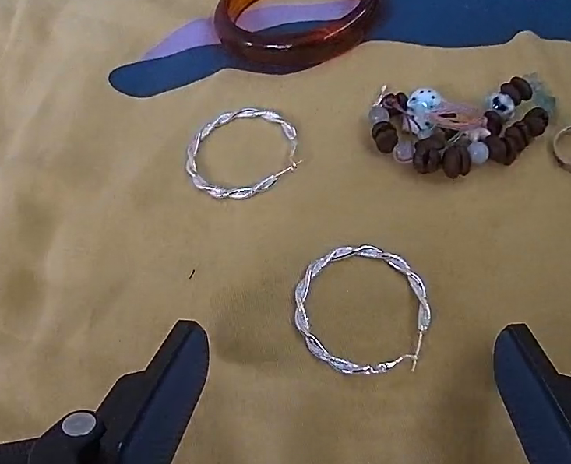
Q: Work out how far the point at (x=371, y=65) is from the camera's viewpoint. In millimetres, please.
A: 180 millimetres.
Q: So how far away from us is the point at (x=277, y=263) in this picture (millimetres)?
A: 145 millimetres.
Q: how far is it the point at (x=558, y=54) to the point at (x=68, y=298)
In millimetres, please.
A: 219 millimetres.
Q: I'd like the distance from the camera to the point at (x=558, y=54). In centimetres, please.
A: 17.7 centimetres.
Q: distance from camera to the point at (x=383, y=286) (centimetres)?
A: 13.7 centimetres.
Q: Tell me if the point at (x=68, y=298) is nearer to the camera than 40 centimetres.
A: Yes.
